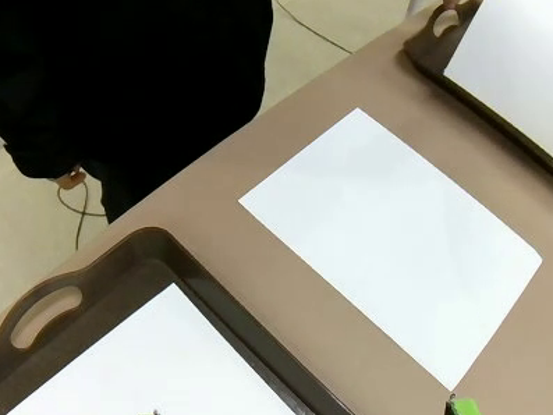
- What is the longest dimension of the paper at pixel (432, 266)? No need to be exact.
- 295 mm
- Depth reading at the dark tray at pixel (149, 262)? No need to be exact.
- 491 mm
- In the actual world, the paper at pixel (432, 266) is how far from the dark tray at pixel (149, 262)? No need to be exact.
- 297 mm
